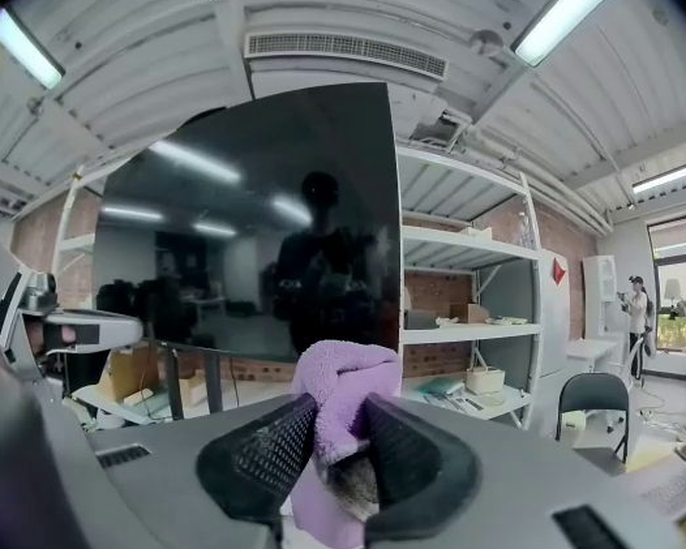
- the spot at pixel 284,244 depth (from camera): 420 millimetres
- viewer distance to the cloth at 338,385: 95 millimetres
- line length the spot at pixel 322,270 to the cloth at 338,385: 319 millimetres
- camera depth of the spot at pixel 506,286: 1211 millimetres
